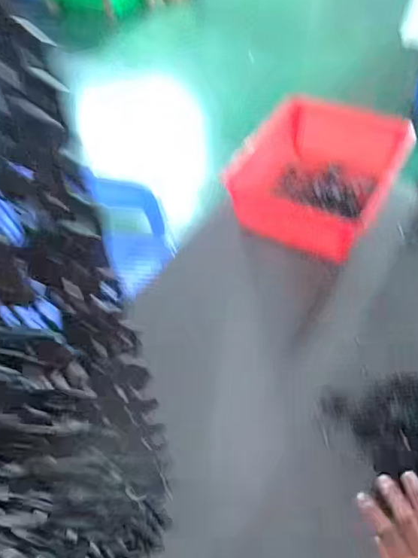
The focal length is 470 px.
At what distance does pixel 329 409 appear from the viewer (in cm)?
77.4

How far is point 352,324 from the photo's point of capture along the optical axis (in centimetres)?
89.0

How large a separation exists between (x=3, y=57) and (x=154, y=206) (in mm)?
1219

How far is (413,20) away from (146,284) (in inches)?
84.45

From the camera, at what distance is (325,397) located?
78.7 centimetres

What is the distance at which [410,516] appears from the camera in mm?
467

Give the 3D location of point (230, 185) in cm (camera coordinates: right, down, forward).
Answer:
(5.0, -21.3, 107.3)

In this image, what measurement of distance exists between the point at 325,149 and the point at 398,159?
0.203 m

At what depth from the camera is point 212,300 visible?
3.426 feet

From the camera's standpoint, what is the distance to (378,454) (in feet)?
2.344

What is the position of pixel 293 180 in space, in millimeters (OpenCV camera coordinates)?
(206, -239, 1136)

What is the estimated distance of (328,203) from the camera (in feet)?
3.591

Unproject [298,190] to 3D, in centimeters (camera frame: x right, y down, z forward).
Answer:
(21.3, -21.2, 111.3)

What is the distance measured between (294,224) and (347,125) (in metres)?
0.339

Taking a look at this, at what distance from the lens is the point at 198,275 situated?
1.052m

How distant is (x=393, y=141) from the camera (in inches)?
44.08

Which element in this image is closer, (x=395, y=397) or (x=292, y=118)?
(x=395, y=397)

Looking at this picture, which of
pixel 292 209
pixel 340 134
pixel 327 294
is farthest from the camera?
pixel 340 134

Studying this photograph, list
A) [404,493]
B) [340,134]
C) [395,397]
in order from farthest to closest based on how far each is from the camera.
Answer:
[340,134]
[395,397]
[404,493]

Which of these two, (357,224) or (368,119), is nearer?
(357,224)

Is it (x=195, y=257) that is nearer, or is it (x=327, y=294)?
(x=327, y=294)

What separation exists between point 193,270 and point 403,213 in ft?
1.636

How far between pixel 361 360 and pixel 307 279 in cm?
20.4
